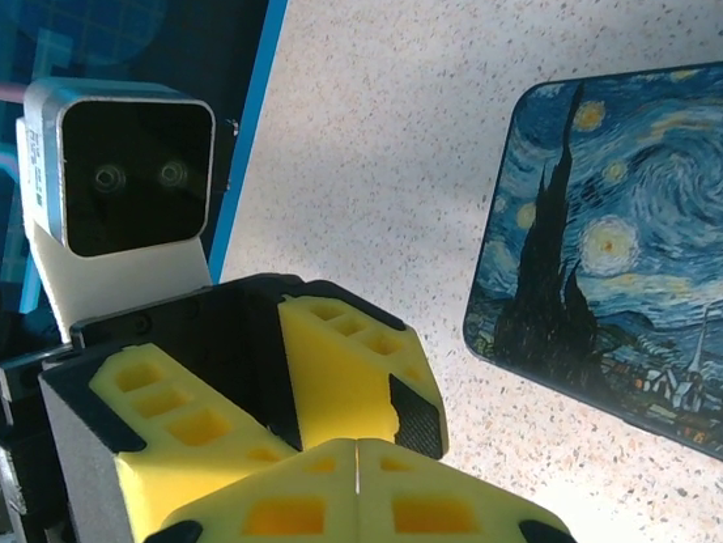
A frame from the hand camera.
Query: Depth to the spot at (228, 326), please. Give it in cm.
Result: 16.6 cm.
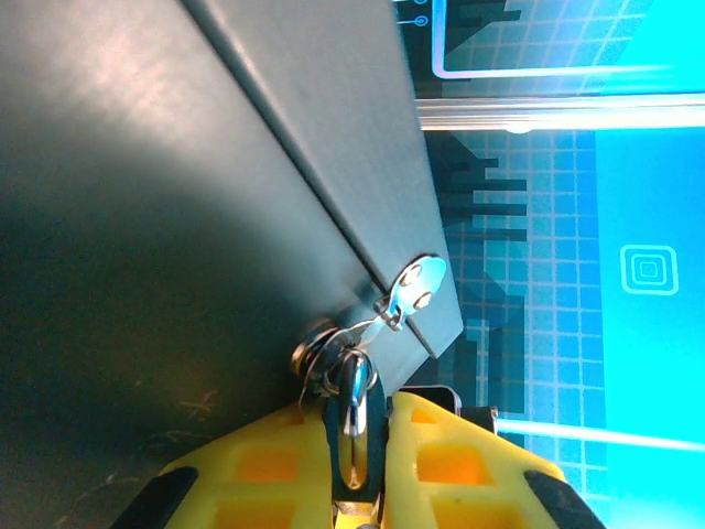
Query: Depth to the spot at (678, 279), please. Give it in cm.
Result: 63.3 cm.
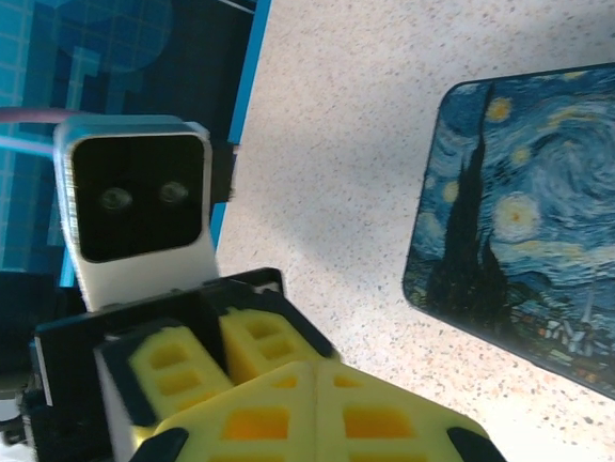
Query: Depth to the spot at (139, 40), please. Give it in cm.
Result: 62.1 cm.
